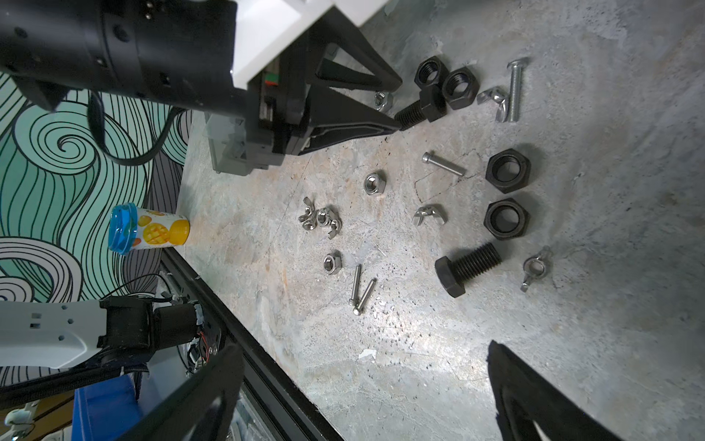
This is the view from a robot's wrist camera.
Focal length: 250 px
gripper move toward the black nuts at [507, 170] (mm): 101 to the right; 39 up; 104 forward
